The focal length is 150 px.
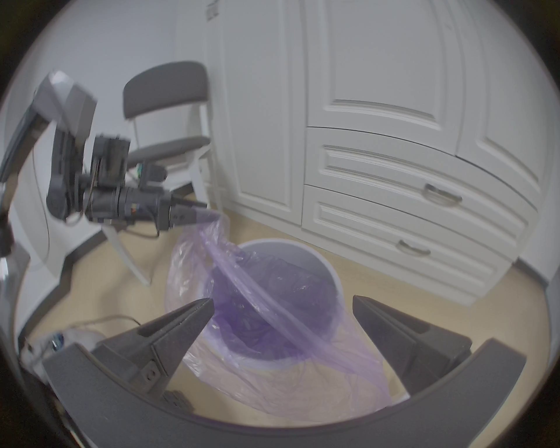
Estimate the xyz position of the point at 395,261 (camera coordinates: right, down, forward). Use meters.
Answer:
(0.394, 0.126, 0.431)

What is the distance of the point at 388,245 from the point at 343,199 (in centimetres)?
21.4

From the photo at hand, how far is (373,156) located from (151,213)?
0.480 m

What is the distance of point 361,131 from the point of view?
317mm

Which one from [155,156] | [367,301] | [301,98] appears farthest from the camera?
[301,98]

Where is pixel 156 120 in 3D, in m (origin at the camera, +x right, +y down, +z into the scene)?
(-0.699, -0.589, 0.594)

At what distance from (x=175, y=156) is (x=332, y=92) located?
0.411m

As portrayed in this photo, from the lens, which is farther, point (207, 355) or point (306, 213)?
point (306, 213)

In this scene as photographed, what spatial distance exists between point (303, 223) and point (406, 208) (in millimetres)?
359

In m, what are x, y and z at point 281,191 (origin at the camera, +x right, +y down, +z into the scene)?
(0.008, -0.126, 0.573)

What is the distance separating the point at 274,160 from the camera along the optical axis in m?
0.517

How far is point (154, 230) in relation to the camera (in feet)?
2.441

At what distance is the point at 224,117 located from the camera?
1.734ft

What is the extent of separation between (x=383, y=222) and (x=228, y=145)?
667mm

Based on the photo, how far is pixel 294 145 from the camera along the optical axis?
44.4 centimetres

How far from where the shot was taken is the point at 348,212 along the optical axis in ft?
1.508

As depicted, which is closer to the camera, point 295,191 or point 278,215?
point 295,191

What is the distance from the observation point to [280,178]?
1.787ft

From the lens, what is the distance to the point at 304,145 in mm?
426

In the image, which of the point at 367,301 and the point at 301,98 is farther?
the point at 301,98

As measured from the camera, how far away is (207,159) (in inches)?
24.02

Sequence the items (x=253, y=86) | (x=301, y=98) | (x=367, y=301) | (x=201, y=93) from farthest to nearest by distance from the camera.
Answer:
(x=201, y=93) → (x=253, y=86) → (x=301, y=98) → (x=367, y=301)

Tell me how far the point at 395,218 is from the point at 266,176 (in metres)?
0.467
